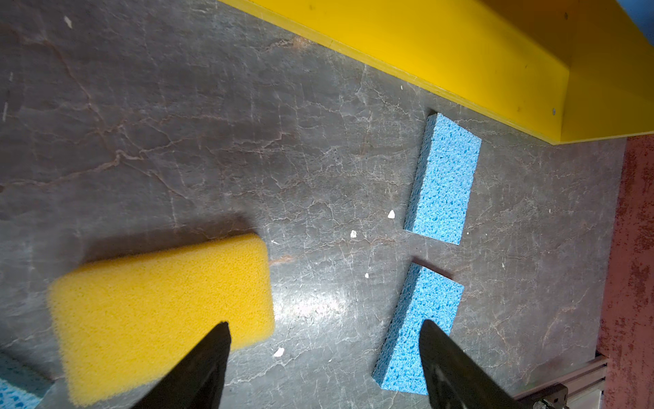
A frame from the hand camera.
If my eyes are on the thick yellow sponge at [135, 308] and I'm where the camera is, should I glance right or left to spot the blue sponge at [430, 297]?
Right.
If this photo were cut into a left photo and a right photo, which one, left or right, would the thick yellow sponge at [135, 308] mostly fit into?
Left.
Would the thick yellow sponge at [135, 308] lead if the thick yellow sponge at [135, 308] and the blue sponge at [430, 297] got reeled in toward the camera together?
Yes.
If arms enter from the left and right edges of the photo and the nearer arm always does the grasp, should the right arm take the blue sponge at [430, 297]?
Yes.
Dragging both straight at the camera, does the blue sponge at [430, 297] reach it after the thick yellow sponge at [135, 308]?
Yes.
